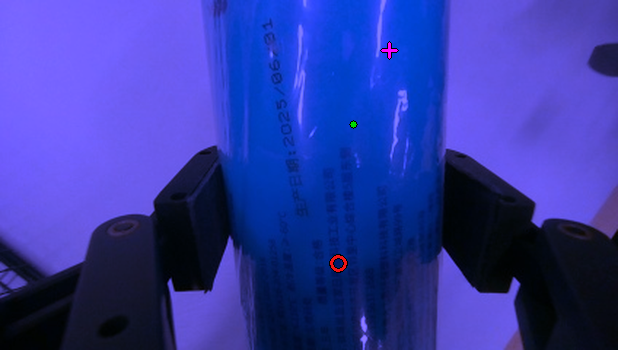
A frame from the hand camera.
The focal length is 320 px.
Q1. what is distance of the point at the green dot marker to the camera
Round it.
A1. 0.06 metres

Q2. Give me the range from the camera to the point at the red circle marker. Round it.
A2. 0.07 metres

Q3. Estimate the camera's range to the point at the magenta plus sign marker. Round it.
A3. 0.06 metres

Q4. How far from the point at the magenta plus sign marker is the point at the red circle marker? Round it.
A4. 0.05 metres

